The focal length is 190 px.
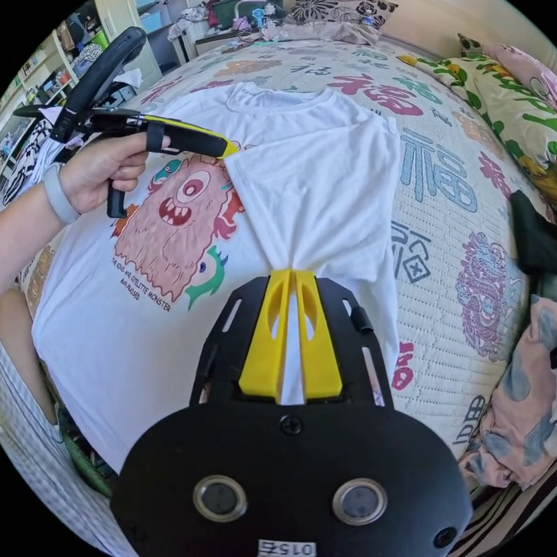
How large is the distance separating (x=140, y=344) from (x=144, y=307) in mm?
41

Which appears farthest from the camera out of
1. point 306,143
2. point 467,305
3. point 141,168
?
point 306,143

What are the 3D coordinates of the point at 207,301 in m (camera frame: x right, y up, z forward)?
(-0.069, -0.022, 0.182)

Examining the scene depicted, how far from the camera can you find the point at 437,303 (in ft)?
0.52

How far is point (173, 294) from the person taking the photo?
0.19 m

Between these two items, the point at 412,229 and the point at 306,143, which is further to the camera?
the point at 306,143

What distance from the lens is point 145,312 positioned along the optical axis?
0.18 metres

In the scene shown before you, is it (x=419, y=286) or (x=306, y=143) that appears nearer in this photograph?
(x=419, y=286)

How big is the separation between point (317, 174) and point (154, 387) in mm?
300

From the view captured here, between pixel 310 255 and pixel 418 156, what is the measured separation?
0.792 ft

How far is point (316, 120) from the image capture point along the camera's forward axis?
23.1cm

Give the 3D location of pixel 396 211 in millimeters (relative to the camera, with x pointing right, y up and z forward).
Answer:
(134, 77, 188)

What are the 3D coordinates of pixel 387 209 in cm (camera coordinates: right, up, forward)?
(11.7, 7.5, 18.0)

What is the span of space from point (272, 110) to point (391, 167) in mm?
209

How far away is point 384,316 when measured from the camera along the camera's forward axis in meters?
0.16

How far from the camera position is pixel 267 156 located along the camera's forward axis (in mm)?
219

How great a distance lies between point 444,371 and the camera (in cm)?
14.0

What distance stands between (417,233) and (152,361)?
0.32 meters

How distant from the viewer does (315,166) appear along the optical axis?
0.691ft

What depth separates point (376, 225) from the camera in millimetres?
176

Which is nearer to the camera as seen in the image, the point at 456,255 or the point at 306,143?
the point at 456,255

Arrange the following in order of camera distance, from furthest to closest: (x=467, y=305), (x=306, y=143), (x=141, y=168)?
(x=306, y=143) → (x=141, y=168) → (x=467, y=305)
